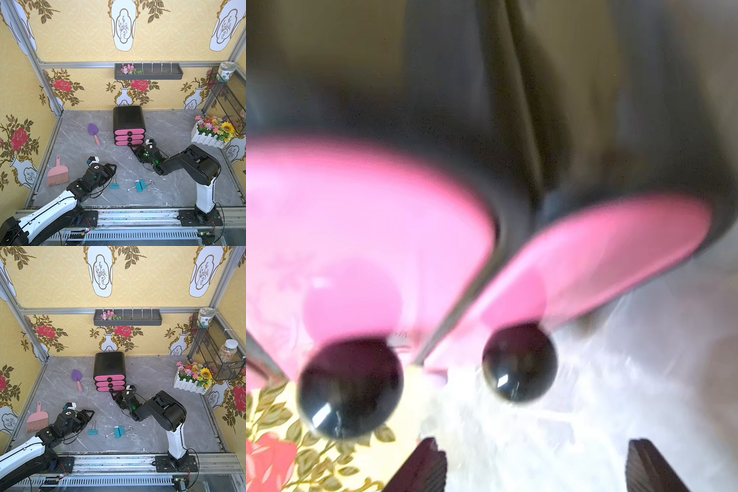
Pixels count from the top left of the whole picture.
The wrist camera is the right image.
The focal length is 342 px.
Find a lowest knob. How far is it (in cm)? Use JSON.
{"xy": [519, 363], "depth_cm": 12.9}
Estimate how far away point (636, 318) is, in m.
0.128
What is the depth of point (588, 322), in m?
0.152
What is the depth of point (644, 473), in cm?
8.0
